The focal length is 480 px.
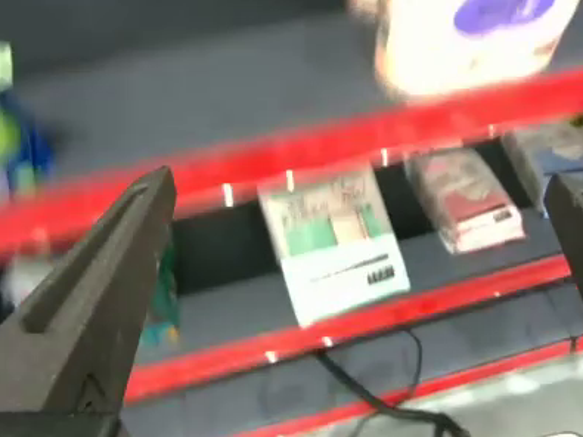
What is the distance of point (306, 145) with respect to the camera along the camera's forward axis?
39.0 cm

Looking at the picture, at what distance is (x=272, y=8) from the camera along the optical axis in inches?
18.75

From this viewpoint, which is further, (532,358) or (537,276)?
(532,358)

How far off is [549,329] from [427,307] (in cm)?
49.8

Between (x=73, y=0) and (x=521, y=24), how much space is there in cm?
43.5

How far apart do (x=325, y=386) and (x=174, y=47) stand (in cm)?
75.7

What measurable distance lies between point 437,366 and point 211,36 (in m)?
0.84

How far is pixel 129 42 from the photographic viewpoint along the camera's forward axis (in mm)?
467

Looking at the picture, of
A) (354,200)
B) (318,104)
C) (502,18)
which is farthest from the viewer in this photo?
(354,200)

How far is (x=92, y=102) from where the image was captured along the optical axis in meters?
0.42

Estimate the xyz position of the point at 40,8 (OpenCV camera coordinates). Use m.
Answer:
(-0.255, -0.215, 0.510)

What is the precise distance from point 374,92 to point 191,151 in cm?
15.7

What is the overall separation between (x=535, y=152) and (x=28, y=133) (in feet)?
2.44

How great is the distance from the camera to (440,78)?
1.235ft

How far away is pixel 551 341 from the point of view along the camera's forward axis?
1.03 meters

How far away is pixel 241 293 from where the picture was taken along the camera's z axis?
2.431 ft

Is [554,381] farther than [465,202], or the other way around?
[554,381]

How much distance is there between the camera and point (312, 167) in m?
0.41

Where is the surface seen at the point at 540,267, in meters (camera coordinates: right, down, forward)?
(0.393, 0.078, 0.743)

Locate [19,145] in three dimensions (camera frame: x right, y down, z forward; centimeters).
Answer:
(-18.9, -5.1, 35.2)

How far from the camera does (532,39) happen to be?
1.173 feet

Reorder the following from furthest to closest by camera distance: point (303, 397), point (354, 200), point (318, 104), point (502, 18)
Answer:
point (303, 397) > point (354, 200) > point (318, 104) > point (502, 18)

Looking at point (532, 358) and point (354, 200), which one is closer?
point (354, 200)
